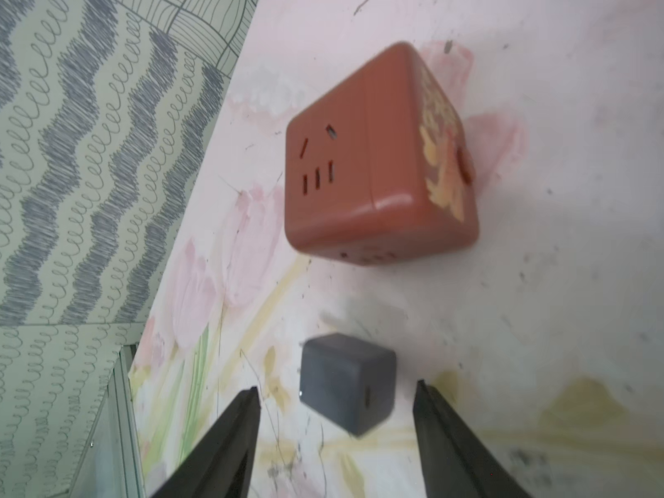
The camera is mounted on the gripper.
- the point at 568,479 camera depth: 86 mm
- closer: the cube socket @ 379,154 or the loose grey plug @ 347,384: The cube socket
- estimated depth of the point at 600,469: 82 mm
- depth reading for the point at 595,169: 92 mm
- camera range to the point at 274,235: 208 mm
